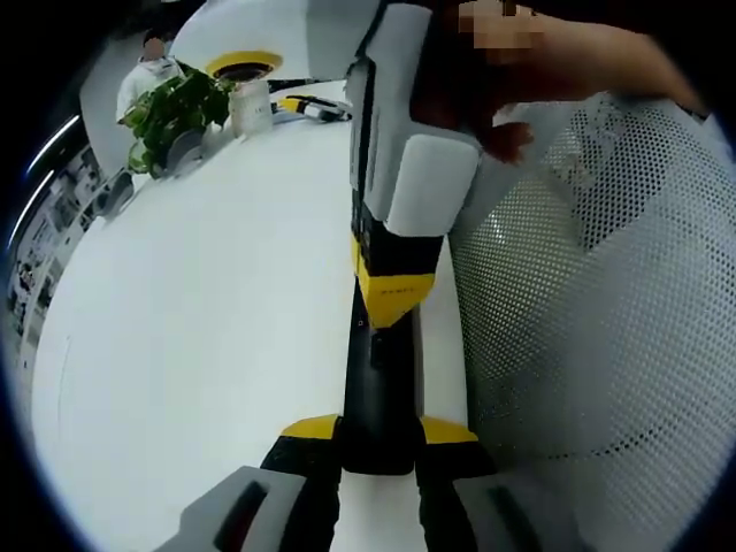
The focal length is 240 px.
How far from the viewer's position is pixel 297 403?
0.129 metres

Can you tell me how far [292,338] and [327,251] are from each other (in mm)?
78

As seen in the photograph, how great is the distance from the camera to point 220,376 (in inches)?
5.27

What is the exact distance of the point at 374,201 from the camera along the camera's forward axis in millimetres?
67

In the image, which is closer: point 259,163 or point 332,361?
point 332,361

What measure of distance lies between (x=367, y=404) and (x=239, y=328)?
10.7 centimetres

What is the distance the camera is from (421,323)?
157 mm

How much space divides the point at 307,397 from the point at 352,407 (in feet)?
0.102

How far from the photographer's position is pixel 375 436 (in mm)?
109

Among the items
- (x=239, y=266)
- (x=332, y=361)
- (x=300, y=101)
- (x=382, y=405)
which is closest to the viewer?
(x=382, y=405)

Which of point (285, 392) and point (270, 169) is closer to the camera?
point (285, 392)

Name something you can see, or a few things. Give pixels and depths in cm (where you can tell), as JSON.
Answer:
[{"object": "potted plant", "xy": [173, 109]}, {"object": "remote control", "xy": [376, 381], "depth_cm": 12.5}, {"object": "white table", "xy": [194, 345], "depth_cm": 14.5}]

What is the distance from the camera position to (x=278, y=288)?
0.174 m

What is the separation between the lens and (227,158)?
33.7 centimetres

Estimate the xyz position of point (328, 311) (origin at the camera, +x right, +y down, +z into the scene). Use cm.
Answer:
(-3.6, 1.1, 16.3)

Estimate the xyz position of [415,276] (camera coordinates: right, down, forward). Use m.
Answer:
(0.013, -0.007, 0.091)

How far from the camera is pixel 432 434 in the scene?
0.088 meters

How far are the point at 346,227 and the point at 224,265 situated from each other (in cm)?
11.9
